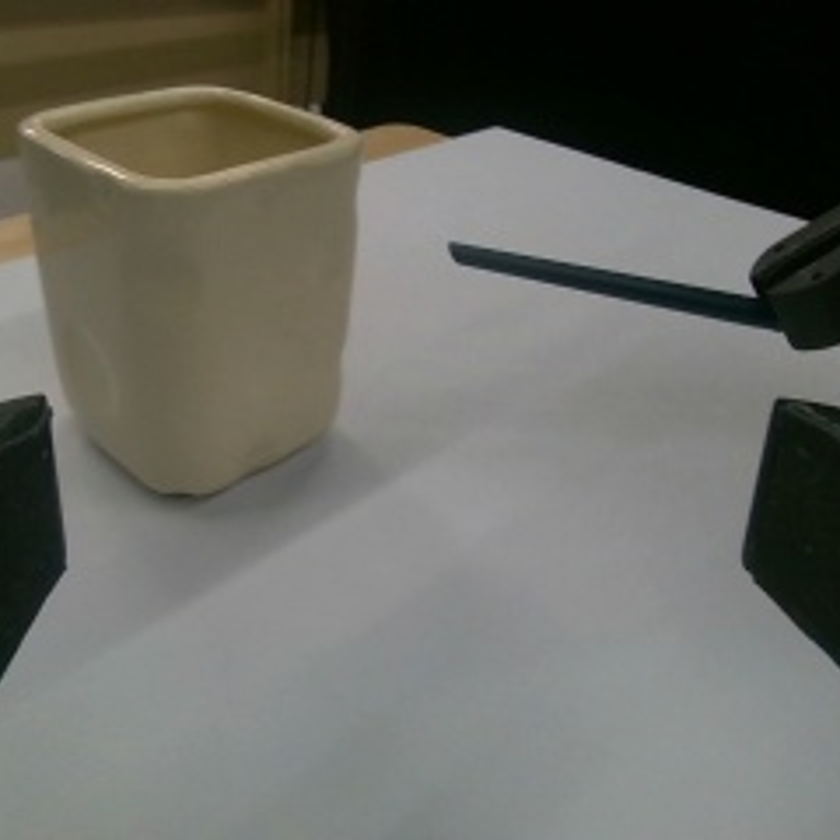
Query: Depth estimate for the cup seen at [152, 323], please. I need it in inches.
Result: Estimated at 8.1 in.
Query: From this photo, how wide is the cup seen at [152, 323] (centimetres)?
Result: About 9.6 cm across.
